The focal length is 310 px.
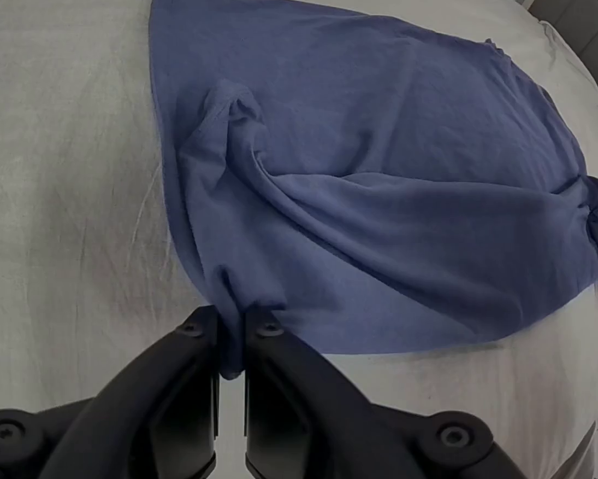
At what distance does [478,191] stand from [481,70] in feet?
0.792

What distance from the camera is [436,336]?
0.193m

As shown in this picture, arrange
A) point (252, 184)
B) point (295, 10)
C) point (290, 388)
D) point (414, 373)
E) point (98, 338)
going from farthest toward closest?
point (295, 10)
point (414, 373)
point (252, 184)
point (98, 338)
point (290, 388)

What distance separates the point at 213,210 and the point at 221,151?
37 mm

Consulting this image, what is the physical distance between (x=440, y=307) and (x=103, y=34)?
0.331m

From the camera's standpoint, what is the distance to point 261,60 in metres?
0.215

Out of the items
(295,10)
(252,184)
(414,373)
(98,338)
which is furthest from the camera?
(295,10)

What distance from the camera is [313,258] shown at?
163 millimetres

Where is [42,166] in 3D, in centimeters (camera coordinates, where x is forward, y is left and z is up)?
(13.8, 15.2, 3.8)

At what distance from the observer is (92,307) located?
0.133 meters

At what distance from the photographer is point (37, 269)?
12.5 cm

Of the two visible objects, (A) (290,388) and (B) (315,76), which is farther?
(B) (315,76)

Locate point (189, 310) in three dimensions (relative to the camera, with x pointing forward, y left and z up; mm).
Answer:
(152, 55, -39)

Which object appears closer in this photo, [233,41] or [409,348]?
[409,348]

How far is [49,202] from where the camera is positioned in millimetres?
136

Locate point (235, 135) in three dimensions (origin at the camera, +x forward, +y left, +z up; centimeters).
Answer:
(17.1, 3.6, 6.0)

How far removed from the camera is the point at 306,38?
245mm

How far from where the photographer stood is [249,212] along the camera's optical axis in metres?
0.163

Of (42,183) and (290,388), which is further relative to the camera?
(42,183)

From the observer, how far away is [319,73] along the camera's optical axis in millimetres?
231

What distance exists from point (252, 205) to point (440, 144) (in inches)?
7.10

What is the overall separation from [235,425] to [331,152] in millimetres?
174

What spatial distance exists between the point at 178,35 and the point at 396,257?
0.234 meters
